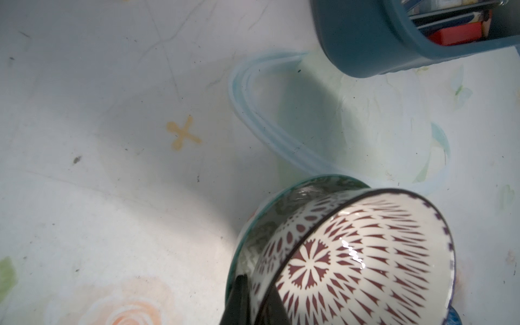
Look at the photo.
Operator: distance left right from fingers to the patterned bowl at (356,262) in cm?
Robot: Right: 7.0 cm
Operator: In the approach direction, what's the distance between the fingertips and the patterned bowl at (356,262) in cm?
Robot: Approx. 2.3 cm
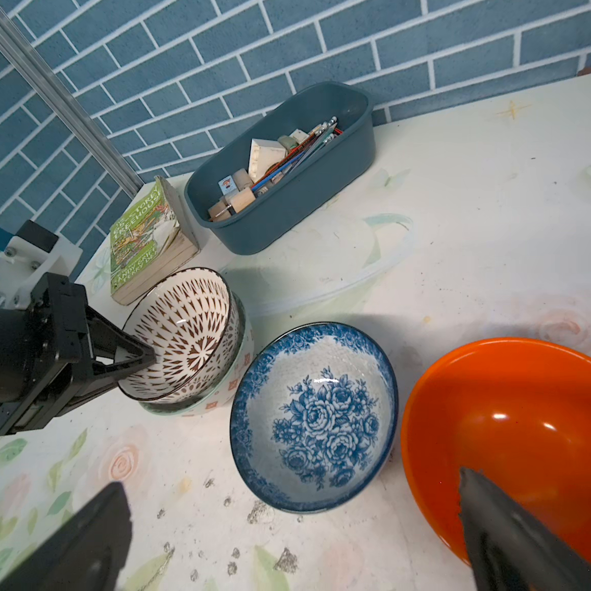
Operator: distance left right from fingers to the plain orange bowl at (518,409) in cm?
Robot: Right: 13.7 cm
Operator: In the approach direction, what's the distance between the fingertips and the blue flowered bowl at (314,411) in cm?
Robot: Approx. 14.1 cm
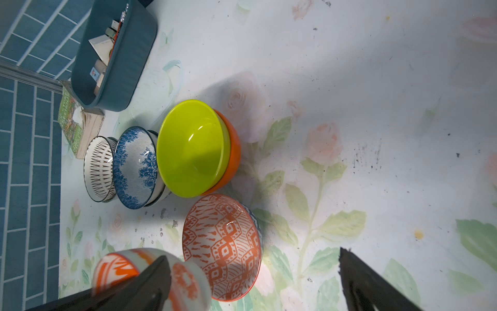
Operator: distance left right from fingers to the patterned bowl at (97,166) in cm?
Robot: Left: 32.2 cm
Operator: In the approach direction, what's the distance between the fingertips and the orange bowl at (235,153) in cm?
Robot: Approx. 14.0 cm
